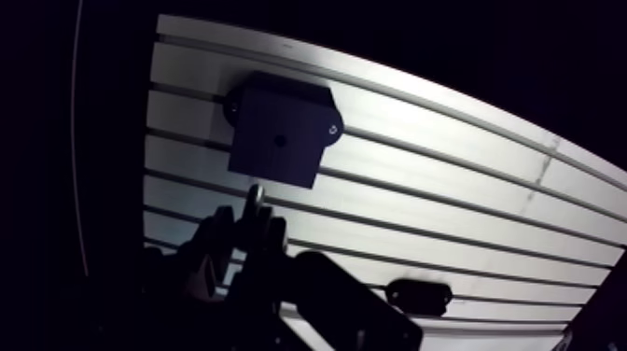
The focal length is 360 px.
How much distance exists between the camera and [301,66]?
32.9 centimetres

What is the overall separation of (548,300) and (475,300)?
17.1 cm

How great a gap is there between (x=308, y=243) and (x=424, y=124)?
0.637ft

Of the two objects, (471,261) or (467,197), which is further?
(471,261)

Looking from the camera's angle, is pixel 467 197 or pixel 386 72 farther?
pixel 467 197

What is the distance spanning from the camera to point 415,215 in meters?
0.408

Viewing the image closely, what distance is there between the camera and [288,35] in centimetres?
31.5

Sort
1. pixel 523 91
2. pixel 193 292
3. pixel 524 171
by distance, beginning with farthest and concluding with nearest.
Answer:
pixel 524 171
pixel 523 91
pixel 193 292

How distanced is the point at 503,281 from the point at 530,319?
162mm

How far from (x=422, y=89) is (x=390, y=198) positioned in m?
0.128

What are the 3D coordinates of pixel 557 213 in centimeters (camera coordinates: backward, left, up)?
(-41.5, -34.9, -4.0)

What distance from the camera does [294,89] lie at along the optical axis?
29.3 centimetres

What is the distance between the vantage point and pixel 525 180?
1.291 feet

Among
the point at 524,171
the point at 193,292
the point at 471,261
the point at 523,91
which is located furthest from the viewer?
the point at 471,261

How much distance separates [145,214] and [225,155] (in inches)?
5.21

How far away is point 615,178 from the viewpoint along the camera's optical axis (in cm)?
39.0

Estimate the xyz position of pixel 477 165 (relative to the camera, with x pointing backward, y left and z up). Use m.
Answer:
(-0.384, -0.195, 0.023)

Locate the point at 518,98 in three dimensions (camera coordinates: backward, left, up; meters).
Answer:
(-0.348, -0.237, 0.099)

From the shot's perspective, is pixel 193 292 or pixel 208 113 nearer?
pixel 193 292

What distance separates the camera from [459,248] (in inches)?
17.20

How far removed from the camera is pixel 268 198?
397mm

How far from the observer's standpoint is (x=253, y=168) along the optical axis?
296 millimetres

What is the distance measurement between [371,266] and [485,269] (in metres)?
0.174
